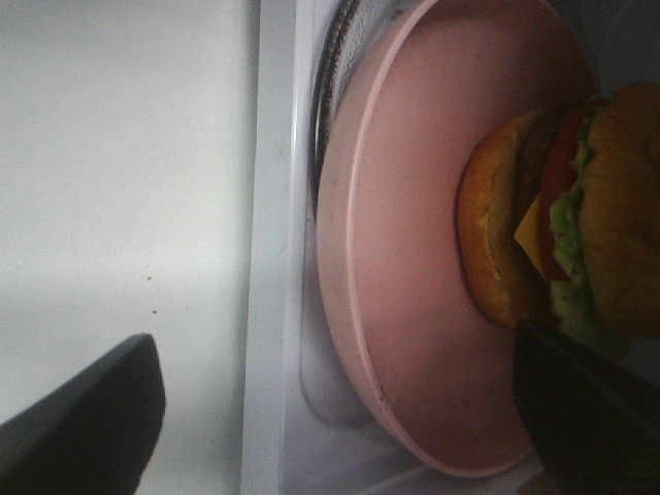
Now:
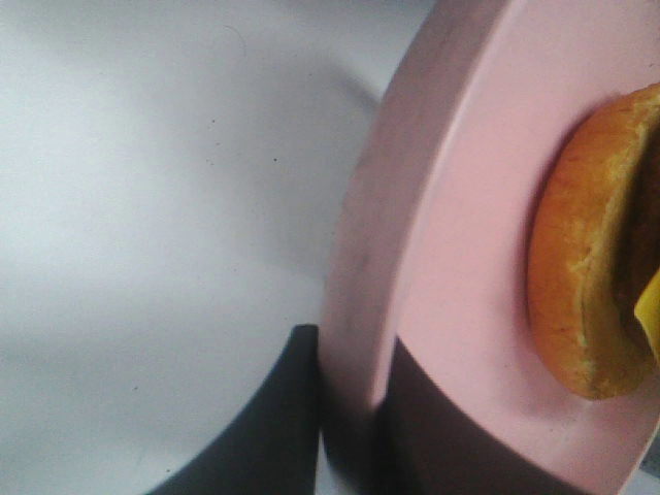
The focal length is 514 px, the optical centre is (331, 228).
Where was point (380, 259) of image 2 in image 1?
moved
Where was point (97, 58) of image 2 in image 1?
out of view
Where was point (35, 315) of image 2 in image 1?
out of view
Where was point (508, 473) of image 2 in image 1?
on the gripper
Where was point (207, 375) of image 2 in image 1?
out of view
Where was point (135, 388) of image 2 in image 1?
out of view
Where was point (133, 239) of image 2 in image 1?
out of view
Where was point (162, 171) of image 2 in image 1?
out of view
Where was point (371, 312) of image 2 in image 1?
moved
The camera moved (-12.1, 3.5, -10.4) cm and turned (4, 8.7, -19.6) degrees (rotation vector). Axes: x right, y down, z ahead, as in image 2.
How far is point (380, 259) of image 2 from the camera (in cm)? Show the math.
In image 1: it moved, so can't triangulate
Depth ~ 7.9 cm
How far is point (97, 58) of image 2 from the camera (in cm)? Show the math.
In image 1: out of view, so can't triangulate
Depth ~ 17.9 cm
